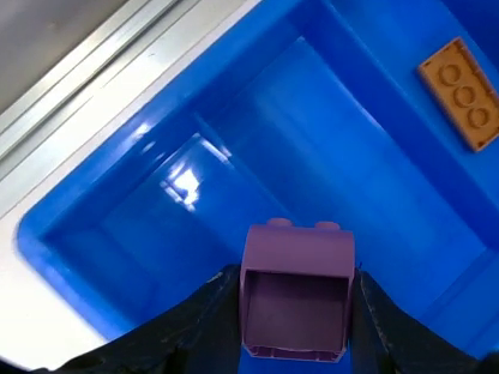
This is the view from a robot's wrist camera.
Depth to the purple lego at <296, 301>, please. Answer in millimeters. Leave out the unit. 139
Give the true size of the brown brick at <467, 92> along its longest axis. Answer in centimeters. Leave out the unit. 6
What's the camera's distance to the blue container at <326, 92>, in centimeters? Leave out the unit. 28
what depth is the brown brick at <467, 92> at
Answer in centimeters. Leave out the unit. 29
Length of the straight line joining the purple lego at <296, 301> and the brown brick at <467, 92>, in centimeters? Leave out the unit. 21
